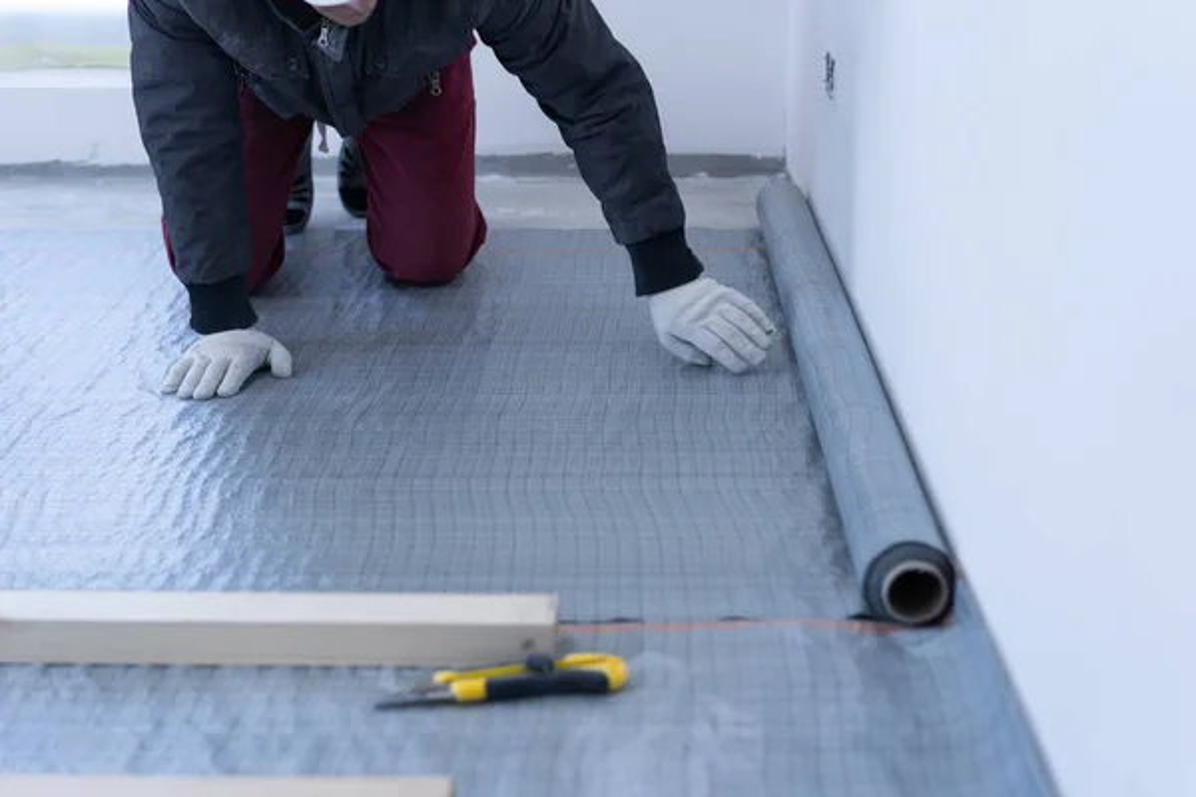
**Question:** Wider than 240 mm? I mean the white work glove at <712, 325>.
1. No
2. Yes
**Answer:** 1

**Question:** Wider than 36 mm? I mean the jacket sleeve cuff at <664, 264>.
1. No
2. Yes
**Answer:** 2

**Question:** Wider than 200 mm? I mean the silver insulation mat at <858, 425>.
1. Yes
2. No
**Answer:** 2

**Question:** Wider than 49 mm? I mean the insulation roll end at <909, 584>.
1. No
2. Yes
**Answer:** 2

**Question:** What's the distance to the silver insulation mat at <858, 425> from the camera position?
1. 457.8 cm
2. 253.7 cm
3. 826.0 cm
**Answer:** 2

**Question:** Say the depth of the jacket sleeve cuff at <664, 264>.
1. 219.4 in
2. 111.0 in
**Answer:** 2

